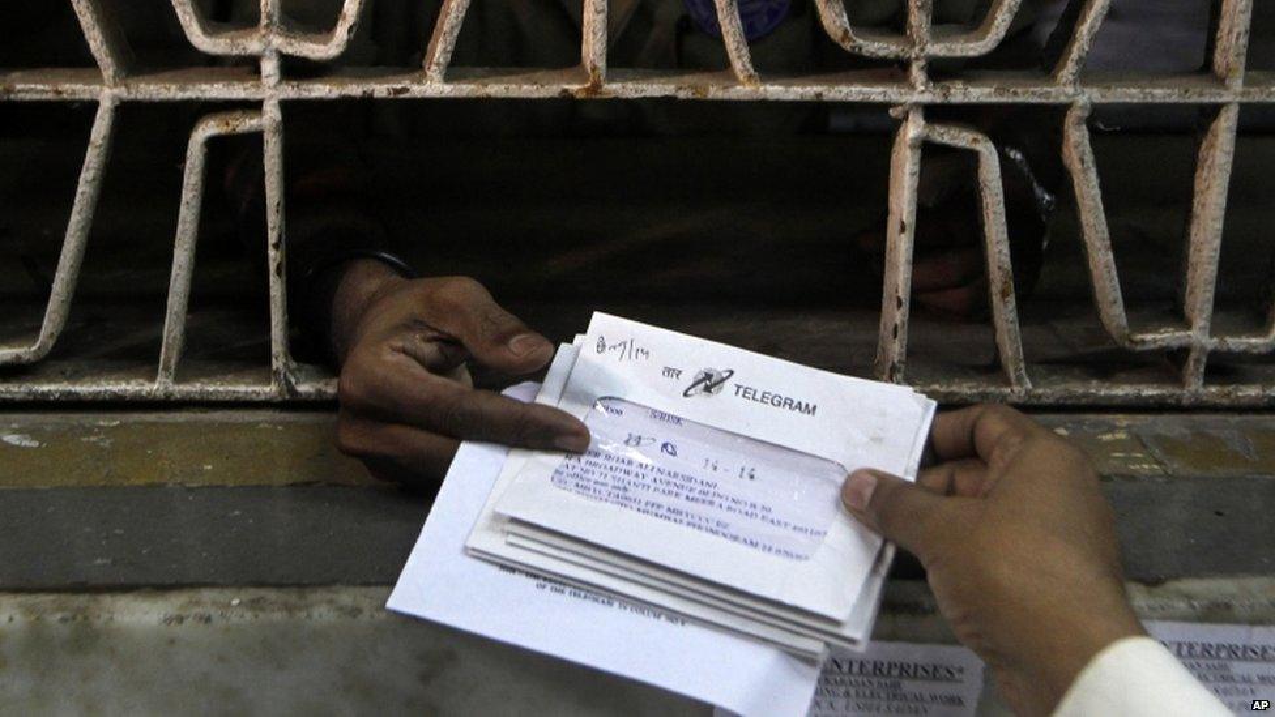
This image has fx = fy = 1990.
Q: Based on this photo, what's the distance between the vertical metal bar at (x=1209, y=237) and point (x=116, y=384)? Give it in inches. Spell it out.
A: twenty-three inches
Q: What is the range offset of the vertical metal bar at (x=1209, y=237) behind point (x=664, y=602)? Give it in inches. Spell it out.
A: six inches
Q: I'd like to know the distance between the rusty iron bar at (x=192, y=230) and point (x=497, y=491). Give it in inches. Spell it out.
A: nine inches
